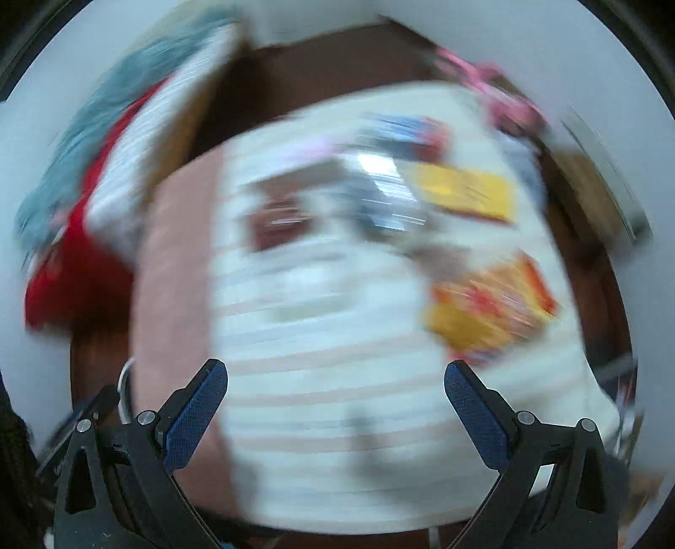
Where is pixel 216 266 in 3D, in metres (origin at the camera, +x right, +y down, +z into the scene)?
(-0.147, -0.025, 0.296)

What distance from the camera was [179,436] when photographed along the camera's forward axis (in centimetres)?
6.2

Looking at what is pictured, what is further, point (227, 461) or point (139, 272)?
point (139, 272)

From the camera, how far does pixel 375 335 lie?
225 mm

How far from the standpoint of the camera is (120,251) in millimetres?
502

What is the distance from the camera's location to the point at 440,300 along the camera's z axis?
8.34 inches

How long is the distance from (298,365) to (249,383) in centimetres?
5.9

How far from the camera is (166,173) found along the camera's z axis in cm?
55.1

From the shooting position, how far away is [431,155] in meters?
0.251

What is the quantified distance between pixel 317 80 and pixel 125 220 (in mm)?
1294

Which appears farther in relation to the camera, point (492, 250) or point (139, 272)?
point (139, 272)

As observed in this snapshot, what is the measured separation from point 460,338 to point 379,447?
0.382 ft

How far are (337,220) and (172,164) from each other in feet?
2.155

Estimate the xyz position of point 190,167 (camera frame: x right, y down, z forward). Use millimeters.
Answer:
(-267, -219, 391)

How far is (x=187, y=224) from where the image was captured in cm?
34.0

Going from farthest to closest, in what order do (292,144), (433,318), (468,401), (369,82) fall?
(369,82)
(292,144)
(433,318)
(468,401)

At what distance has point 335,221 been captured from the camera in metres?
0.269

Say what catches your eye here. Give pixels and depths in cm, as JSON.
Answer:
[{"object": "snack wrapper", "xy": [490, 308], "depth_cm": 18.3}, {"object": "flat yellow packet", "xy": [464, 190], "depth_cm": 22.7}]
